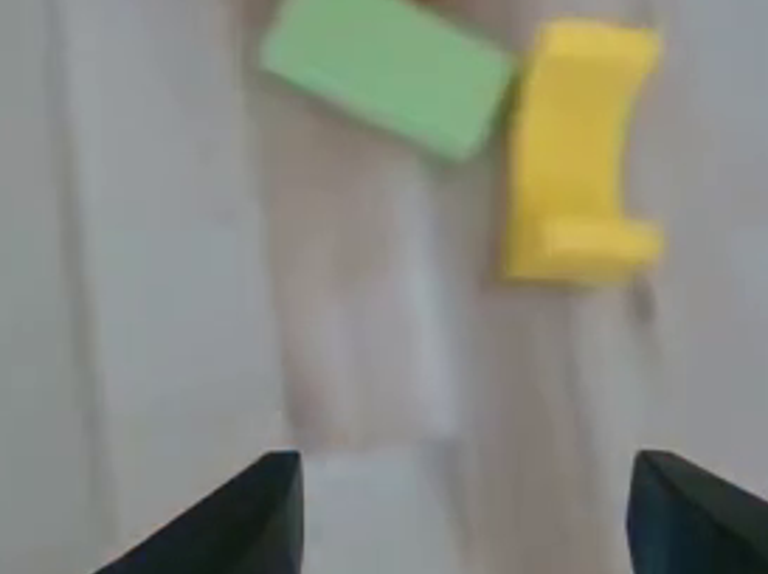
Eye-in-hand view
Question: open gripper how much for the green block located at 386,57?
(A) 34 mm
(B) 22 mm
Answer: A

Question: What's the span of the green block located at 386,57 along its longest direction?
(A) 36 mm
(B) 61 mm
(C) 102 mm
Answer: B

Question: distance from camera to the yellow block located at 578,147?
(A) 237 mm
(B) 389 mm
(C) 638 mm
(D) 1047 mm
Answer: A

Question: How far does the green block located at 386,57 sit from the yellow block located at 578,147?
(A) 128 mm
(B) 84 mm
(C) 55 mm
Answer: C

